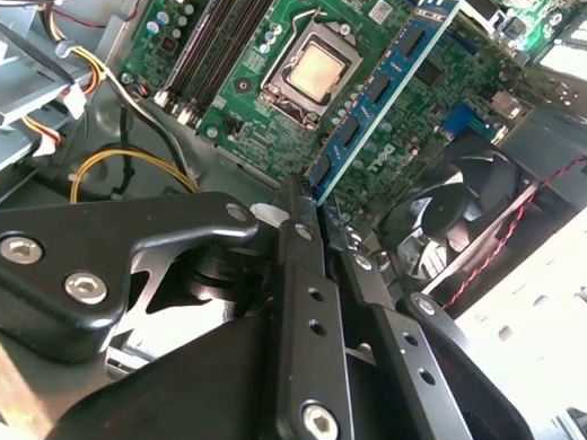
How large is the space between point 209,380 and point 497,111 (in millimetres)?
313

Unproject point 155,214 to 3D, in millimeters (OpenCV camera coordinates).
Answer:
(-31, -1, 99)

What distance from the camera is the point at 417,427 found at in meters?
0.073

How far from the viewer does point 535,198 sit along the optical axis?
226 millimetres

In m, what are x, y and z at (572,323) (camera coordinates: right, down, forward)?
(0.284, 0.105, 0.461)

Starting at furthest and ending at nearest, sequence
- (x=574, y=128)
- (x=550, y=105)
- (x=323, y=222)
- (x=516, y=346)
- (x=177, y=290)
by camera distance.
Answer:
1. (x=516, y=346)
2. (x=550, y=105)
3. (x=574, y=128)
4. (x=323, y=222)
5. (x=177, y=290)

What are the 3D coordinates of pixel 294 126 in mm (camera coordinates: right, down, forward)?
(0, -71, 346)

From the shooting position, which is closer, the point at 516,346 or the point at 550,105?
the point at 550,105

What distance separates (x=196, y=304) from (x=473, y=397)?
6.8cm

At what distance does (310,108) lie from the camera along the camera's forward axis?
13.21 inches

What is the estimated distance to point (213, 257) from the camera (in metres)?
0.111

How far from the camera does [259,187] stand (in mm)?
363

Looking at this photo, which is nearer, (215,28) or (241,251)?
(241,251)

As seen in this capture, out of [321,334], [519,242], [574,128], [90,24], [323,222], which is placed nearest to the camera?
[321,334]

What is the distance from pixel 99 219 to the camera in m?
0.089

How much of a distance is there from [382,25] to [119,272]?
0.292 meters

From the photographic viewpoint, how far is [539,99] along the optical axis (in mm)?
294

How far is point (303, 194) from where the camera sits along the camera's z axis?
158 mm

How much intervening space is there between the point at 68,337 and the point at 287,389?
0.115 ft

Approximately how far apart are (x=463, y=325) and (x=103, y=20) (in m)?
0.311

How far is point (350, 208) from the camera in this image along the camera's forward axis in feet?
1.251

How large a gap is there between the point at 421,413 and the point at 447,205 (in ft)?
0.701

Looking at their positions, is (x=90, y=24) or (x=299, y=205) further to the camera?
(x=90, y=24)
